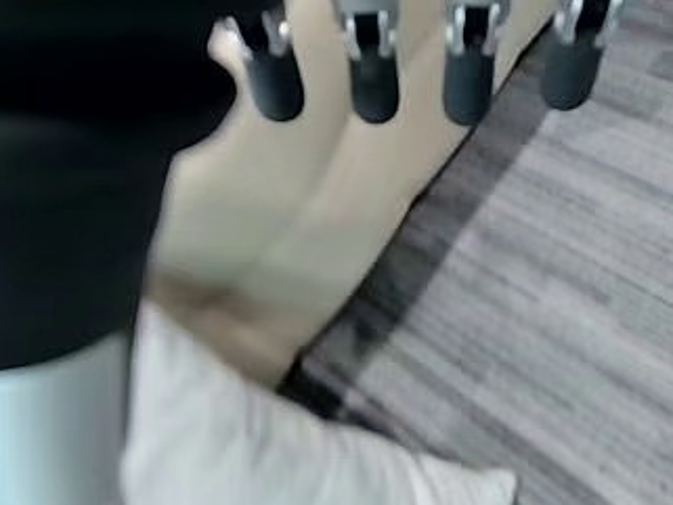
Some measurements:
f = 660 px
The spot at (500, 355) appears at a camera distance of 25.5 in.
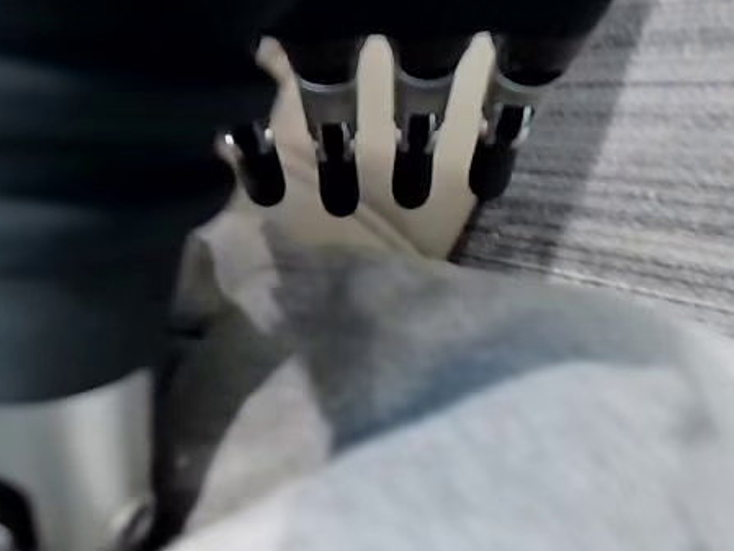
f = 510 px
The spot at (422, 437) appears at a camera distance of 3.4 in.
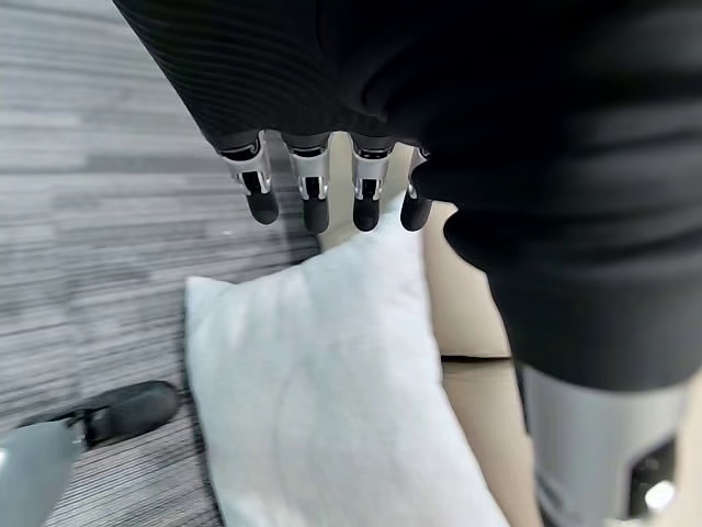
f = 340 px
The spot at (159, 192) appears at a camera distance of 23.2 in.
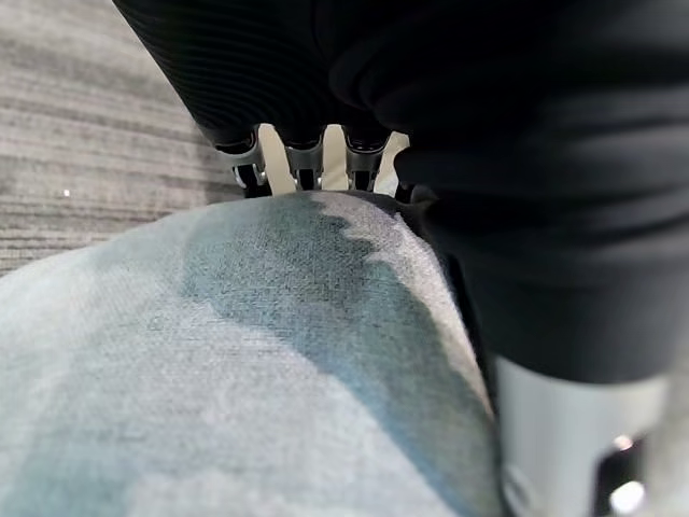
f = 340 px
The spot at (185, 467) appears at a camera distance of 2.4 in.
